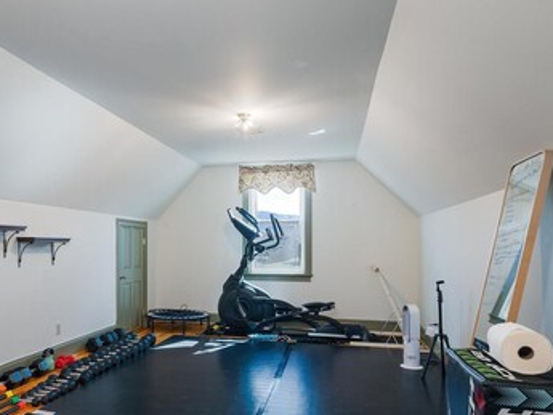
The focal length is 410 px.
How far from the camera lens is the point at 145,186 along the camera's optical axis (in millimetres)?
5757

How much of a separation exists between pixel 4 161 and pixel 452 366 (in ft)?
11.5

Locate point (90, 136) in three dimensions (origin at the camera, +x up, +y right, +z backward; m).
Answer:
(0.72, -1.90, -3.96)

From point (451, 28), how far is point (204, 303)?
18.2ft

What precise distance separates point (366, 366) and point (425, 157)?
208 centimetres

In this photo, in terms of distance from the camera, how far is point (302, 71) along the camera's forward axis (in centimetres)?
340

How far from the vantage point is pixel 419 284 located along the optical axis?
6680 millimetres

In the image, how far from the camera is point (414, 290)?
265 inches

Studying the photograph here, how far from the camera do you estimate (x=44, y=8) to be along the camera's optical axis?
2.18m

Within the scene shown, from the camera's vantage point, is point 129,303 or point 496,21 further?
point 129,303

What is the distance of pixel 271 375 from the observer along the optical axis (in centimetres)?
384

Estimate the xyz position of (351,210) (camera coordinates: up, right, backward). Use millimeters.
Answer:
(-93, 1088, -6950)

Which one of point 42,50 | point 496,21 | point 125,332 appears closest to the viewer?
point 496,21

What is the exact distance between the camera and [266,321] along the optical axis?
230 inches

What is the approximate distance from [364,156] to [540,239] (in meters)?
3.60

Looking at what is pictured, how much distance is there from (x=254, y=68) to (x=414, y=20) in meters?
1.13

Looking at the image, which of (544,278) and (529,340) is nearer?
(529,340)

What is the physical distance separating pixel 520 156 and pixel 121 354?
12.4 feet

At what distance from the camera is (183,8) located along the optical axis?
2.38 metres

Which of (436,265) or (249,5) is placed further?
(436,265)

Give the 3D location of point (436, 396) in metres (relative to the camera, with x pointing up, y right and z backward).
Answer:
(-1.52, 1.22, -3.49)

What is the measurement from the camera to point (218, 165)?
23.1ft

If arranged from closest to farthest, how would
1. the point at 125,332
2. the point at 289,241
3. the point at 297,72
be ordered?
the point at 297,72 < the point at 125,332 < the point at 289,241
